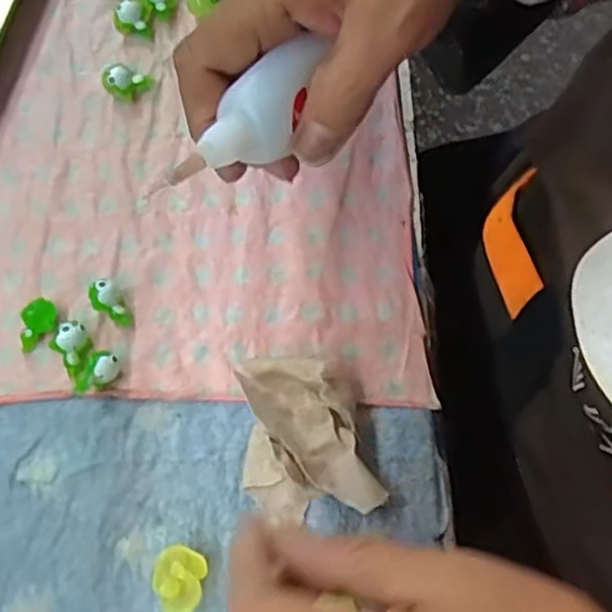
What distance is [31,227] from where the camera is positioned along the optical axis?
1.224 ft

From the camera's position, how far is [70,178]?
0.39 meters

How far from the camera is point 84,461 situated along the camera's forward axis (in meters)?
0.33

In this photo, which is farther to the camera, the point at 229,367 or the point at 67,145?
the point at 67,145

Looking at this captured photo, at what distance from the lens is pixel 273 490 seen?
1.052ft

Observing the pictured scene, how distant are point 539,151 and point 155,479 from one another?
23.0 cm

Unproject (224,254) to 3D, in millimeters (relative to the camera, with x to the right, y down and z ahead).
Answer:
(-42, -27, 369)

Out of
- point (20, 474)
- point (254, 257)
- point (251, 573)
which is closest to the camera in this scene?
point (251, 573)

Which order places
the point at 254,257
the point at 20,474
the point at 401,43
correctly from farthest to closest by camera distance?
1. the point at 254,257
2. the point at 20,474
3. the point at 401,43

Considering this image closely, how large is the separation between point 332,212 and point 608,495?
0.640ft

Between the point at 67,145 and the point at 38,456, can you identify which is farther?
the point at 67,145

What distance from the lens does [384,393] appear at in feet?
1.11

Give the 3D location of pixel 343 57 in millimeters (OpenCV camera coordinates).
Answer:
(14, -94, 268)

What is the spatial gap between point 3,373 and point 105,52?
193 mm

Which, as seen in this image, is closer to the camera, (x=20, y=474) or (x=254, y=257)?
(x=20, y=474)

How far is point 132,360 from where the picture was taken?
34.9 cm

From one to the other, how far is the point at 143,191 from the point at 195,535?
0.587ft

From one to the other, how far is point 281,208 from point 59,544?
0.19 meters

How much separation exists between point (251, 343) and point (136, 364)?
2.25 inches

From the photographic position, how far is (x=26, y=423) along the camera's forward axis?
13.43 inches

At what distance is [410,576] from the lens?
9.29 inches

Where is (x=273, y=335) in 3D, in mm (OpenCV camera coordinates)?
(-16, 14, 351)

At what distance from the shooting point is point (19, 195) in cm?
38.3
